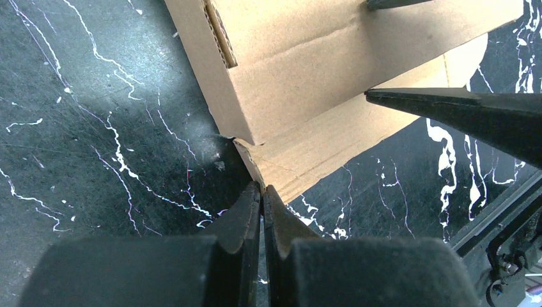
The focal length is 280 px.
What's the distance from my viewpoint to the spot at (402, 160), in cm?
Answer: 21.3 centimetres or so.
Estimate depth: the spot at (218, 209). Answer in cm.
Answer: 15.8 centimetres.
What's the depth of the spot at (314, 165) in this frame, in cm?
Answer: It's roughly 17.6 centimetres from the lens.
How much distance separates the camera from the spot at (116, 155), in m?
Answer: Around 0.133 metres.
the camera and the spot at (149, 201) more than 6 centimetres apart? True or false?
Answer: True.
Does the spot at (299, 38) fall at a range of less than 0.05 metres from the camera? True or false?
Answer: False.
